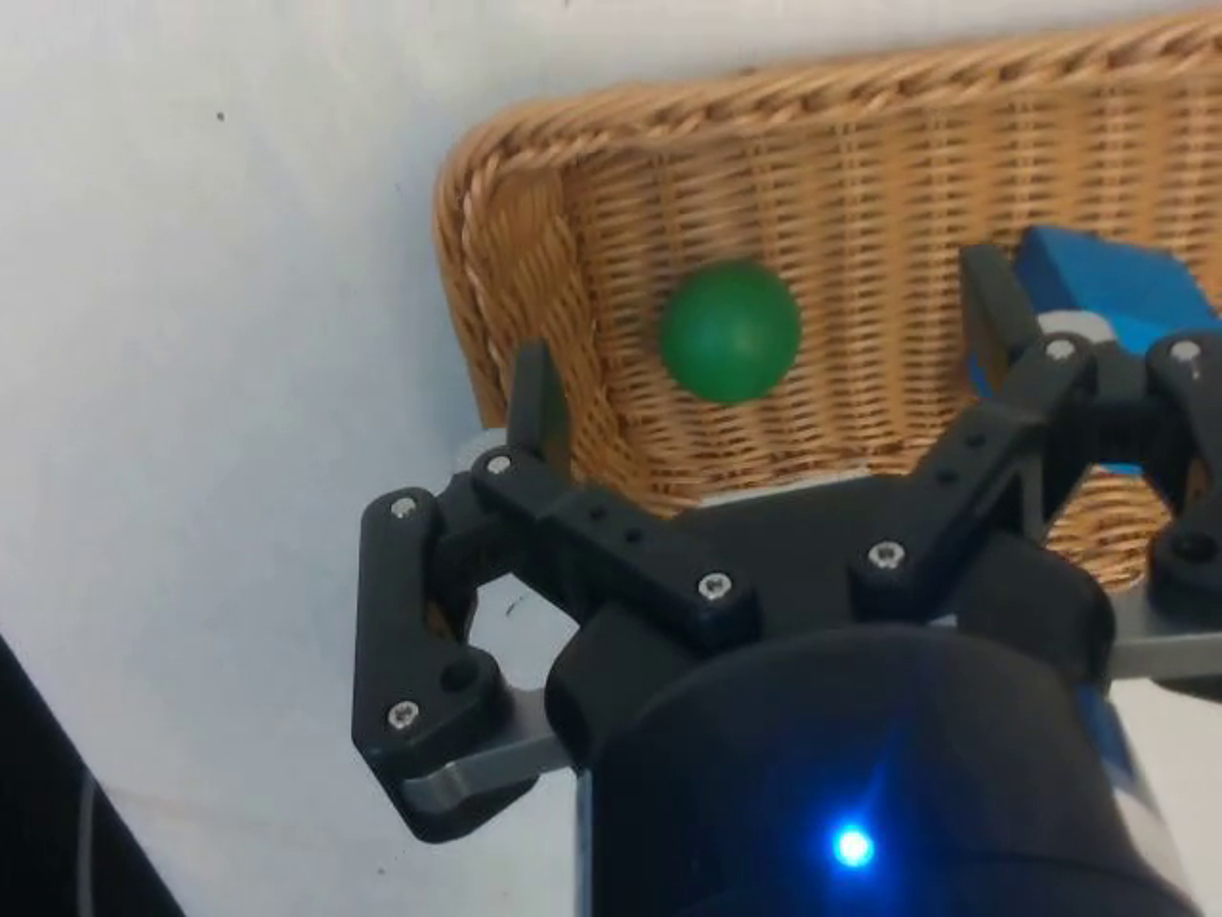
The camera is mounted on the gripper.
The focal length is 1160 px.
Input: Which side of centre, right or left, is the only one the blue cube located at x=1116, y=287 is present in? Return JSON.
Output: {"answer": "right"}
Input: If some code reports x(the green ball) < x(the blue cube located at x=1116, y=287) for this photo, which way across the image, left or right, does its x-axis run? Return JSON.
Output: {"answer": "right"}
